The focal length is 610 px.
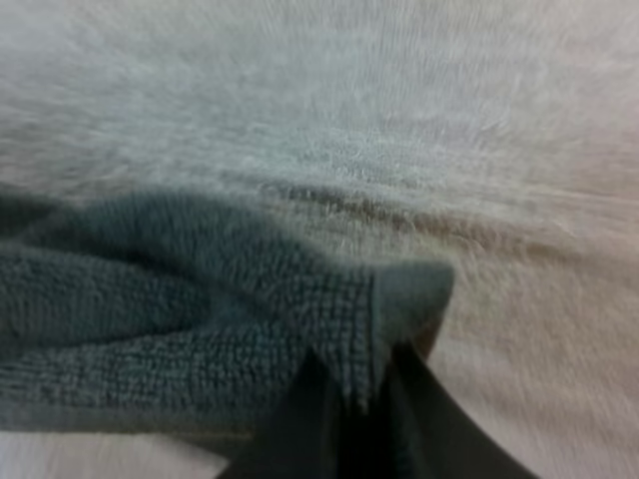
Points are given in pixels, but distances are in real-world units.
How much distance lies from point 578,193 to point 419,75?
0.10 meters

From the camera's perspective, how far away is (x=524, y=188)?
290 mm

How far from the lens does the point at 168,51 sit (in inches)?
13.11

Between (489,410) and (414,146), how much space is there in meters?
0.13

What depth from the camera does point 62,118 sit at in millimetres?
339

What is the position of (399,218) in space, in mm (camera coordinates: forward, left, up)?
(298, -36, 15)

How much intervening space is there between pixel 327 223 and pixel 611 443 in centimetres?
16.2

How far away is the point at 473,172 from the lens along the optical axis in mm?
295

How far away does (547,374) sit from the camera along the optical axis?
0.907ft

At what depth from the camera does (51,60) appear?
34.5cm

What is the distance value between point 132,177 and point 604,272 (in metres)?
0.24

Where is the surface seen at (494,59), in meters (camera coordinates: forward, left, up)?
(0.301, -0.082, 0.093)

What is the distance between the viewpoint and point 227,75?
325mm

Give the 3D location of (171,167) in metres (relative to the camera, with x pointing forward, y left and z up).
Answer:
(0.324, 0.082, 0.043)

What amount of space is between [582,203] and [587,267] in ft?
0.10

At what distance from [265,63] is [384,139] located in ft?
0.25

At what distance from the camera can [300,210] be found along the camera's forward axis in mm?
308

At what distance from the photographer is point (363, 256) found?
0.980 feet
